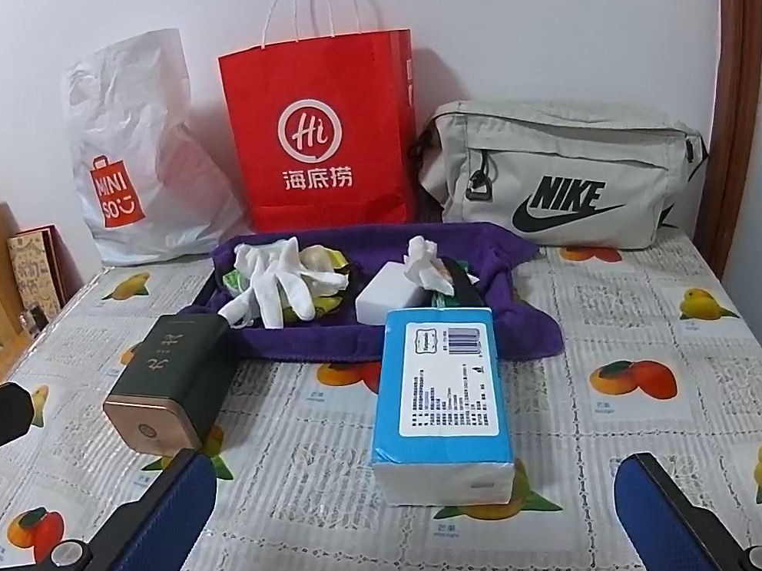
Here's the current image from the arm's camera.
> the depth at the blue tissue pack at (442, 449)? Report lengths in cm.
28.5 cm
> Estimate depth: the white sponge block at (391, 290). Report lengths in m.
0.468 m
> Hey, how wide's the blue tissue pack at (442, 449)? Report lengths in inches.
3.4 in
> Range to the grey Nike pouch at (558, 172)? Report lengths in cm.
53.8 cm
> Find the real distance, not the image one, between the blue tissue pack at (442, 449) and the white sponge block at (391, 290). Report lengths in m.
0.217 m
